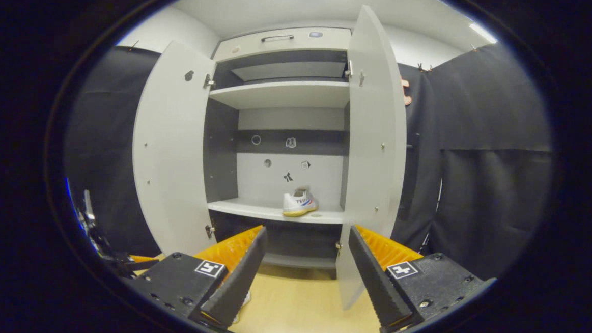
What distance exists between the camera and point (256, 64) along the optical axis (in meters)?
0.51

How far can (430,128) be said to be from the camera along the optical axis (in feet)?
2.49

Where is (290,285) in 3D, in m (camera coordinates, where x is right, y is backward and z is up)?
(-0.031, -0.459, -0.511)

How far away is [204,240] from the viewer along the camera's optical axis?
0.45 metres

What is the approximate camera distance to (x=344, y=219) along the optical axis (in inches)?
16.48

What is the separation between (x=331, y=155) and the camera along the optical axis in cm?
67.9

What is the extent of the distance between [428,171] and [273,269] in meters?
1.08

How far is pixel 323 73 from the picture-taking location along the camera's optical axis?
0.61 meters

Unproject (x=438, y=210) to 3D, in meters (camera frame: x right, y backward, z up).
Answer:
(0.970, -0.765, -0.347)

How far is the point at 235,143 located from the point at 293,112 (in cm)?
31.0

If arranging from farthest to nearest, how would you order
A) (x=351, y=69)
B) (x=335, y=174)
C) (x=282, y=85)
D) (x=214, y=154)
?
(x=335, y=174), (x=214, y=154), (x=282, y=85), (x=351, y=69)

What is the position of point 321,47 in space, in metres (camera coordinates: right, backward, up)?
(0.074, -0.387, 0.439)

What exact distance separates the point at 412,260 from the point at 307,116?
68.3cm

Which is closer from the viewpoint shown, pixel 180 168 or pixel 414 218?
pixel 180 168

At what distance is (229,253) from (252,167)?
2.162 ft

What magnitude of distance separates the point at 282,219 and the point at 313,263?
0.22 m

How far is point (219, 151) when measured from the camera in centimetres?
58.6

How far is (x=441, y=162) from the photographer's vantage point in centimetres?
76.0

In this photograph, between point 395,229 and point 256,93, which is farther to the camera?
point 395,229

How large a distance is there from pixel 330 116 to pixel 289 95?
21.7 centimetres

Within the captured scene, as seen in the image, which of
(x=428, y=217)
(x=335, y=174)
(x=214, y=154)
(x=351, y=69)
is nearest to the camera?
(x=351, y=69)

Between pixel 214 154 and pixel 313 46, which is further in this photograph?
pixel 214 154

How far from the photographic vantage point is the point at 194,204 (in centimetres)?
43.3
